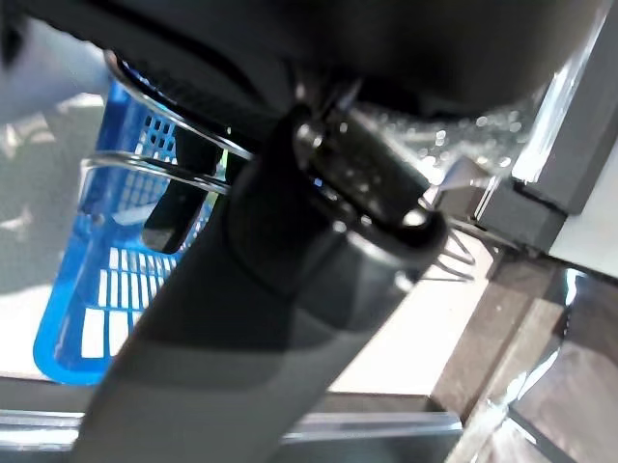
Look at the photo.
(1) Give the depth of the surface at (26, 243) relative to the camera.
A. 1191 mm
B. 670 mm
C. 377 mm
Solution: C
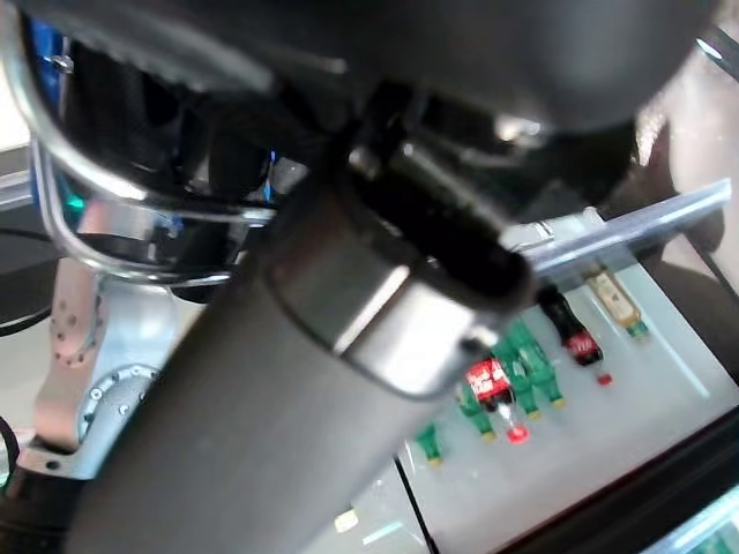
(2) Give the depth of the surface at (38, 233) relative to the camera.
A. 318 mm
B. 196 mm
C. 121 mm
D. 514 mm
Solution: D
